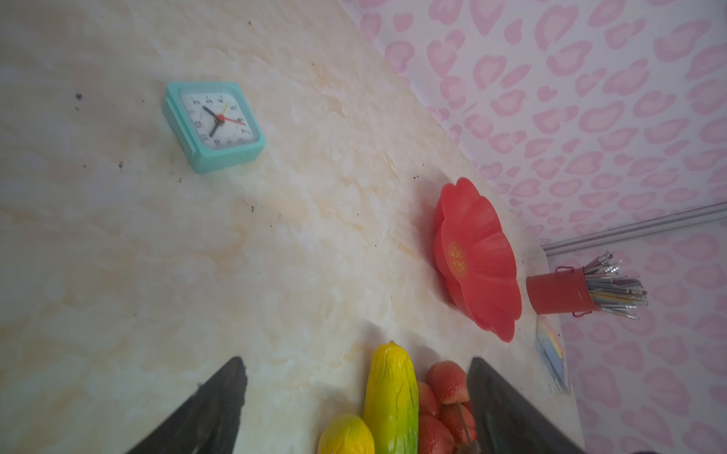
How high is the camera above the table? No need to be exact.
About 0.23 m.
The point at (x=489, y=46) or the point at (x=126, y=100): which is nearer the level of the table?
The point at (x=126, y=100).
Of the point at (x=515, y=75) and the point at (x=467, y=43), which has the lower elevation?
The point at (x=467, y=43).
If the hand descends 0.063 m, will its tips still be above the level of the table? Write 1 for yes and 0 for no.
1.
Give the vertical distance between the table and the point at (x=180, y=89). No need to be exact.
About 0.03 m.
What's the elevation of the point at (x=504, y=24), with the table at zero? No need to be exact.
About 0.18 m.
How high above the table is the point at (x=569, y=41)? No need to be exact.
About 0.24 m.
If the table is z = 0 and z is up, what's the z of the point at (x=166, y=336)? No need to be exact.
About 0.00 m.
